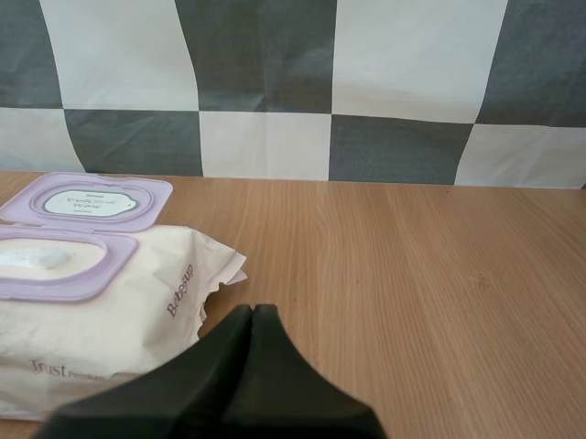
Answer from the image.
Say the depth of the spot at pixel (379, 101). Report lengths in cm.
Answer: 38.6 centimeters.
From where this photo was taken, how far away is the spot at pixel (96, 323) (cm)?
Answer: 17.8 centimeters.
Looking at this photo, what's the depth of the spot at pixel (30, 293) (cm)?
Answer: 18.6 centimeters.
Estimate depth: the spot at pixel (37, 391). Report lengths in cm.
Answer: 17.2 centimeters.
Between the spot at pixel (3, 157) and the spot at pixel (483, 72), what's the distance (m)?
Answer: 0.574 meters.
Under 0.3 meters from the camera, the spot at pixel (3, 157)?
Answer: No.
